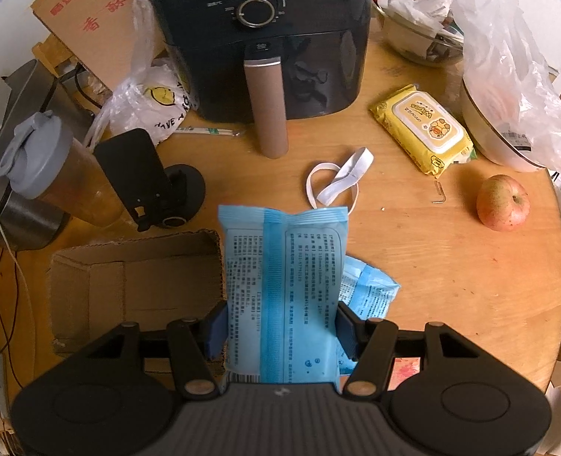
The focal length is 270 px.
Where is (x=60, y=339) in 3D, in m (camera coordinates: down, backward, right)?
(0.130, -0.231, -0.265)

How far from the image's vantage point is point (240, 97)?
31.0 centimetres

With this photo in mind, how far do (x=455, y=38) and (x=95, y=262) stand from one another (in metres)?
0.61

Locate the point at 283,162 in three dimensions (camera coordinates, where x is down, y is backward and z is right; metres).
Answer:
(-0.084, -0.346, 0.003)

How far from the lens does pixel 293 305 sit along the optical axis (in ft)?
0.41

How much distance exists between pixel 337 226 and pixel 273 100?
0.529 ft

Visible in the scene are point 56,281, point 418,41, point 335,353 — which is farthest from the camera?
point 418,41

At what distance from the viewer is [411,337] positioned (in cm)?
8.1

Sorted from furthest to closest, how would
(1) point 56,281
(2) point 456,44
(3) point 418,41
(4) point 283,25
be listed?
1. (3) point 418,41
2. (2) point 456,44
3. (1) point 56,281
4. (4) point 283,25

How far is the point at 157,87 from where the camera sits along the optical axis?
0.32 meters

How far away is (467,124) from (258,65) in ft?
1.00

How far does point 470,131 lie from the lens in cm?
31.0

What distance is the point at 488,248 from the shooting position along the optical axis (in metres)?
0.29

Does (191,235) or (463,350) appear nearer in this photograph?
(463,350)

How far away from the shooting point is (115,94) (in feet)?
0.91

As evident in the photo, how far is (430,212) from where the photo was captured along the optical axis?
31.2cm

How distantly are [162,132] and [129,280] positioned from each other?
21.5 centimetres

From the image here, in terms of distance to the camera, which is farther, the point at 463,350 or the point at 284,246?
the point at 284,246

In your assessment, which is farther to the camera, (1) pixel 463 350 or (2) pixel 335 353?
(2) pixel 335 353

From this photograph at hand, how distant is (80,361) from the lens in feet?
0.18

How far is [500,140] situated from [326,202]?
0.25m

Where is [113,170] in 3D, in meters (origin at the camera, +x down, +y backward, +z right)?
(-0.059, -0.236, -0.167)

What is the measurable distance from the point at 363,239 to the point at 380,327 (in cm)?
23.0
